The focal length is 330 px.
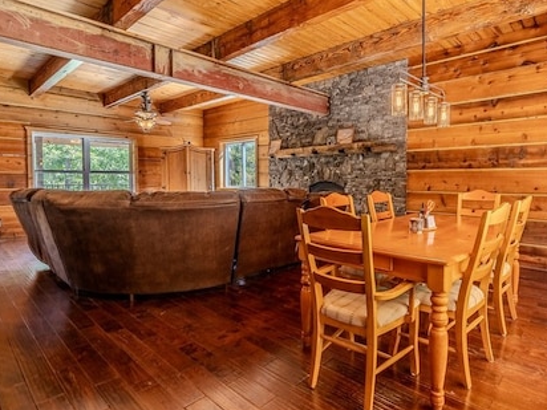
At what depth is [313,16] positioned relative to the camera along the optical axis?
3.06 meters

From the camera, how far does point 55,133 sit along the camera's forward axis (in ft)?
24.1

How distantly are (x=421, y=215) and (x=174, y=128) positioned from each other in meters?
7.40

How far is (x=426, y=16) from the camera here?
3280 mm

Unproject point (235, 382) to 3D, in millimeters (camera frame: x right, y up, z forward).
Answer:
(-181, -974, 1962)

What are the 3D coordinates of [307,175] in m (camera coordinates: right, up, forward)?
(0.68, 0.55, 6.20)

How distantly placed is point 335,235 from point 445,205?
2862 millimetres

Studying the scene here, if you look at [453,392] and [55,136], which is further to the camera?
[55,136]

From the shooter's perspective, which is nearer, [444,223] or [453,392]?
[453,392]

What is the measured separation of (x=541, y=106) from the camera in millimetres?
3290

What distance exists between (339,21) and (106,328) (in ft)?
12.2

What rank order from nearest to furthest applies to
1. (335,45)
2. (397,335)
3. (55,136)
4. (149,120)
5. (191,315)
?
(397,335)
(191,315)
(335,45)
(149,120)
(55,136)

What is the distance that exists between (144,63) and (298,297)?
2.91m

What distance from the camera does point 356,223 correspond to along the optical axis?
4.85ft

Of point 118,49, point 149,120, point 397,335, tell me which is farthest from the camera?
point 149,120

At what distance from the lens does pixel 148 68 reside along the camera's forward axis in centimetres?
380

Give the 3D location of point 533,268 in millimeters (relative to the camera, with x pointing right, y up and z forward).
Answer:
(3060, -759, 3493)

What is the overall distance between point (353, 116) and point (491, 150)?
7.40 feet

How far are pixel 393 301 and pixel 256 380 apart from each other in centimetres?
88

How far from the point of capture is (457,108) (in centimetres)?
401

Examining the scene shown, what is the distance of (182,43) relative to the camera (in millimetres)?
4556

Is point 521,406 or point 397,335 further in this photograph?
point 397,335

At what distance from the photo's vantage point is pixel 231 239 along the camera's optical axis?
10.8ft
